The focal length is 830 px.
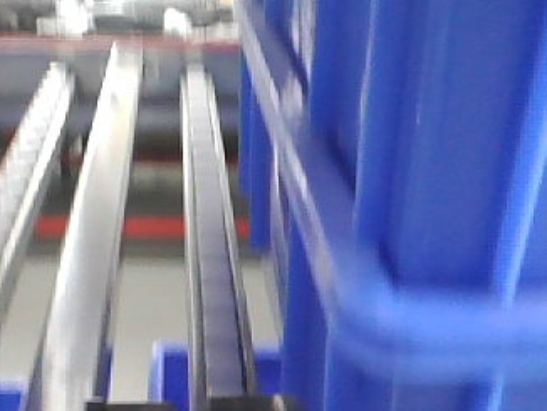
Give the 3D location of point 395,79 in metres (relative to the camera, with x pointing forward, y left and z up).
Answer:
(0.239, -0.033, 0.035)

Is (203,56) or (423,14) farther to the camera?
(203,56)

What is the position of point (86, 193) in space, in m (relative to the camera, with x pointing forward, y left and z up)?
(0.656, 0.149, 0.010)

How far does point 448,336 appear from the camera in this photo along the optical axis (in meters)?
0.219

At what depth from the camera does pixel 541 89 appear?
217 millimetres

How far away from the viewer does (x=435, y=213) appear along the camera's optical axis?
23.5 cm

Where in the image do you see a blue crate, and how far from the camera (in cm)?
(482,190), 23.2 cm

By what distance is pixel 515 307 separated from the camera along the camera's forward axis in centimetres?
22.9

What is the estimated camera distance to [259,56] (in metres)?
0.533

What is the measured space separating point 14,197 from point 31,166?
6.4cm

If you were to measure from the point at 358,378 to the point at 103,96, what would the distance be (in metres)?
0.659

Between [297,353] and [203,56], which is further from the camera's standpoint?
[203,56]

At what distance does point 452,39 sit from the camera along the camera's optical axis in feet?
0.722

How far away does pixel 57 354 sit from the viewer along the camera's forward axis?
0.447m

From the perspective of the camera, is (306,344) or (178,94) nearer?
(306,344)

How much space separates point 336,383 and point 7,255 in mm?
384

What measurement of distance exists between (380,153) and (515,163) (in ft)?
0.125

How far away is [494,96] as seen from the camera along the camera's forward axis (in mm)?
225
